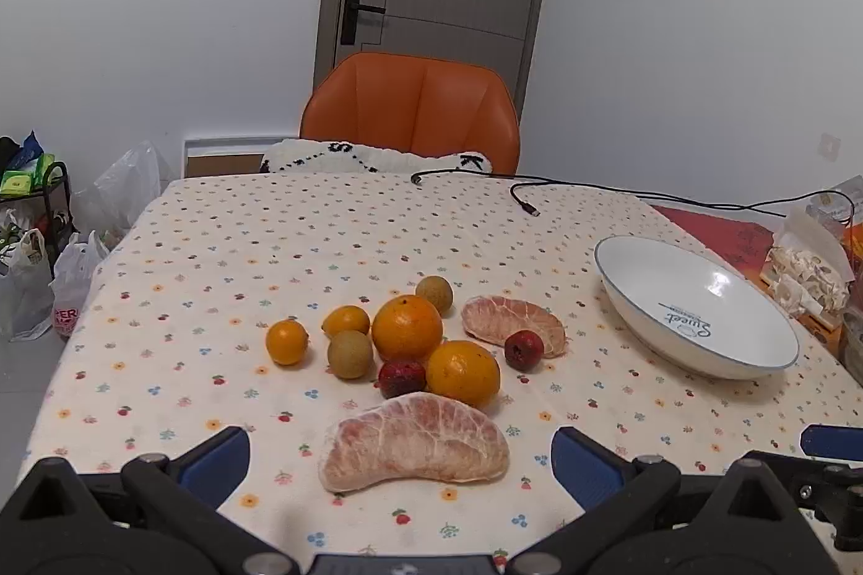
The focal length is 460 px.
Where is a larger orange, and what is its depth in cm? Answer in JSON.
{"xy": [408, 323], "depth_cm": 25.4}
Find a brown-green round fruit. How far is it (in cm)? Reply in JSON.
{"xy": [350, 351], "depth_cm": 24.6}
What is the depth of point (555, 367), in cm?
28.6
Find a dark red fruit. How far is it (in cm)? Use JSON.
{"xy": [398, 376], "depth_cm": 23.5}
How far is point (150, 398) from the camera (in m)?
0.218
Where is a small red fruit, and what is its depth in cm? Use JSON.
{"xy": [522, 348], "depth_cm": 27.1}
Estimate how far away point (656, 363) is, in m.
0.304
